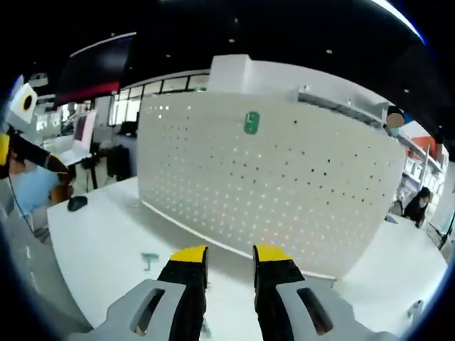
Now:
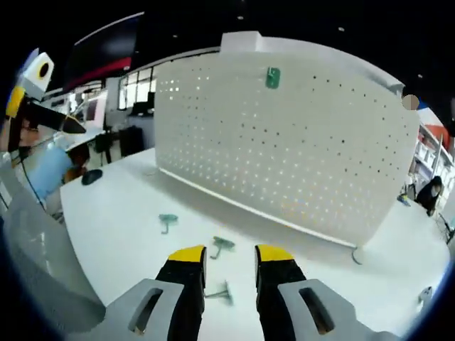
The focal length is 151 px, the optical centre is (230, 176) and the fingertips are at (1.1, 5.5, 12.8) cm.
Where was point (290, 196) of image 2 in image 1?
[270, 230]
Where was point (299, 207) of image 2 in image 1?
[279, 240]
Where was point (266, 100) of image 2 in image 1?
[246, 139]
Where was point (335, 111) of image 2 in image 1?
[316, 147]
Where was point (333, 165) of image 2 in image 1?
[314, 198]
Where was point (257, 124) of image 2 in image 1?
[236, 159]
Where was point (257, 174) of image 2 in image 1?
[236, 208]
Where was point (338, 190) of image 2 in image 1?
[319, 222]
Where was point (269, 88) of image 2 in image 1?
[247, 133]
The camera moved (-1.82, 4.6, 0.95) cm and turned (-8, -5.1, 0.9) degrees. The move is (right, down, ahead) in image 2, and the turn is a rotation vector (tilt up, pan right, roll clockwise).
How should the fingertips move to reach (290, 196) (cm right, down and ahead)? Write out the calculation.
Same point in image 1: (270, 230)
Lens distortion: too large to triangulate
Depth by eye ≈ 31.2 cm
Right of the camera ≈ 13.2 cm
Down from the camera ≈ 4.5 cm
From the fingertips = (right, down, depth) − fingertips = (13.2, 4.5, 31.2) − (1.1, 5.5, 12.8) = (12.1, -1.0, 18.4) cm
Between the fingers? no
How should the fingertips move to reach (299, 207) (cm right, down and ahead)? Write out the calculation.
Same point in image 1: (279, 240)
Lens distortion: too large to triangulate
Depth by eye ≈ 30.9 cm
Right of the camera ≈ 15.6 cm
Down from the camera ≈ 7.0 cm
From the fingertips = (right, down, depth) − fingertips = (15.6, 7.0, 30.9) − (1.1, 5.5, 12.8) = (14.5, 1.5, 18.1) cm
Between the fingers? no
